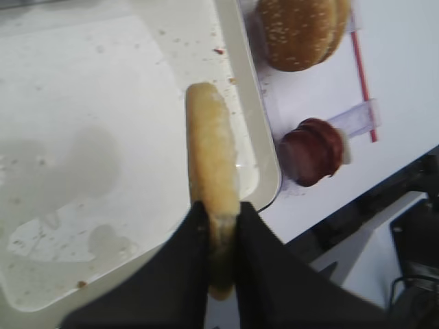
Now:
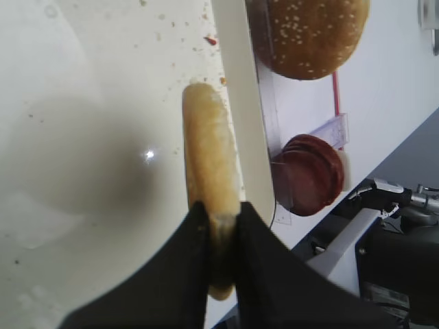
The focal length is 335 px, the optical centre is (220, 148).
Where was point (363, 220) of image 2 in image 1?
[405, 202]
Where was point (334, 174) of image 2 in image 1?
[330, 148]
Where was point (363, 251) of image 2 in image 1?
[399, 230]
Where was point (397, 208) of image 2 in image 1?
out of view
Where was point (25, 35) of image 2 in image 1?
[86, 63]
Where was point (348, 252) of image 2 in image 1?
[381, 229]
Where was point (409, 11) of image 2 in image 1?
out of view
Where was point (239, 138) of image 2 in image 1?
[250, 123]
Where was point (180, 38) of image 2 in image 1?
[192, 52]
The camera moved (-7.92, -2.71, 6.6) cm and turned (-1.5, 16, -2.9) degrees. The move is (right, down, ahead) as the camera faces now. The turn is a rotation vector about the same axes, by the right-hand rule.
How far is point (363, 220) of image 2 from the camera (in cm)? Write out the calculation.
Same point in image 1: (405, 202)
Lens distortion: small
With the camera's turn undone = (405, 202) rotated by (1.5, -16, 2.9) degrees = (294, 194)
Shift in x = 294 − 363 = -69 px
Pixels from centre = 294 − 220 = 74 px
Depth = (focal length × move right − pixels from centre × move ahead) / shift = (335 × (-7.92) − 74 × 6.6) / (-69) = (-2653.2 − 488.4) / (-69) = -3141.6 / (-69) = 45.5 cm
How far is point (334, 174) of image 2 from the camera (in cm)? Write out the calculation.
Same point in image 1: (330, 148)
Lens distortion: small
With the camera's turn undone = (330, 148) rotated by (1.5, -16, 2.9) degrees = (233, 142)
Shift in x = 233 − 334 = -101 px
Pixels from centre = 233 − 220 = 13 px
Depth = (focal length × move right − pixels from centre × move ahead) / shift = (335 × (-7.92) − 13 × 6.6) / (-101) = (-2653.2 − 85.8) / (-101) = -2739 / (-101) = 27.1 cm
